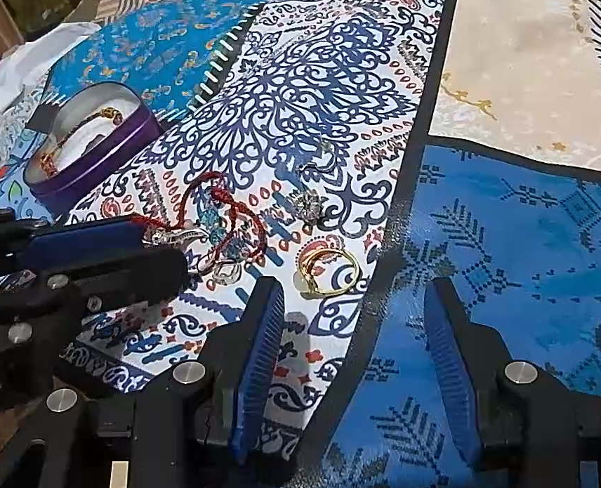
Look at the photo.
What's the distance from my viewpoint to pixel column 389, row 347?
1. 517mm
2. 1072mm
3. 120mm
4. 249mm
3. 120mm
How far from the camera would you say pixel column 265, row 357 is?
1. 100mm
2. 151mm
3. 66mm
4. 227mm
1. 100mm
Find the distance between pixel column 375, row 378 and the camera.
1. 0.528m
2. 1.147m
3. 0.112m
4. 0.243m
3. 0.112m
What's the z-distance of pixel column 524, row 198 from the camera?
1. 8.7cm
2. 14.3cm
2. 14.3cm
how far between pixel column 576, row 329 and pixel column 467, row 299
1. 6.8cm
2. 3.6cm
2. 3.6cm
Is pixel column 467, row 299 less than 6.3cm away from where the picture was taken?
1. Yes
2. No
2. No
